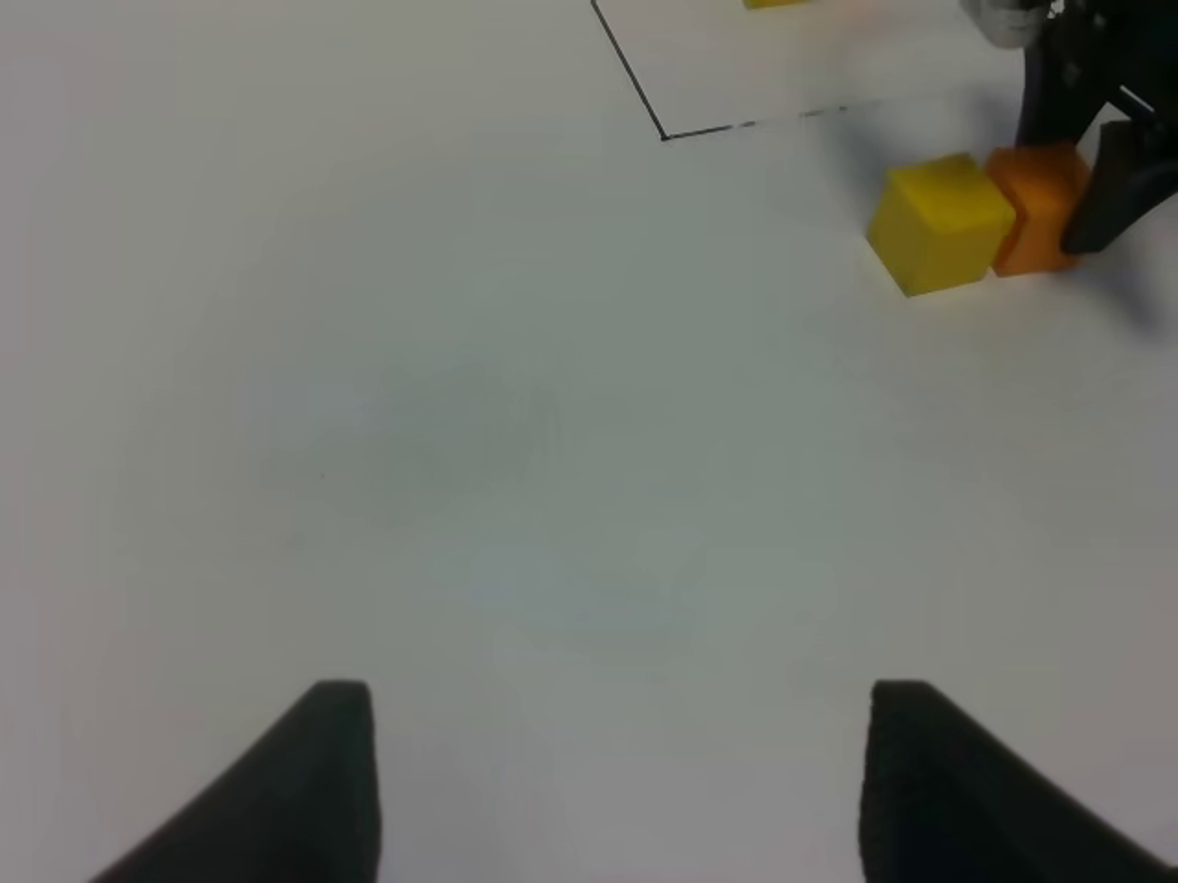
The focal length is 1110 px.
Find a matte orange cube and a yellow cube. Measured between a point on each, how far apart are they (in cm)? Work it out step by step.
Matte orange cube: pixel (1040, 179), depth ≈ 46.5 cm
Yellow cube: pixel (943, 221), depth ≈ 45.2 cm
Gap across the image ≈ 4.8 cm
Depth gap = 46.5 - 45.2 = 1.3 cm
Straight-line distance = sqrt(gap across the image^2 + depth gap^2) = sqrt(4.8^2 + 1.3^2) = 5.0 cm
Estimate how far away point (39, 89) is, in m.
0.541
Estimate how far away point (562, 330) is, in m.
0.454
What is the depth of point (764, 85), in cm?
55.5
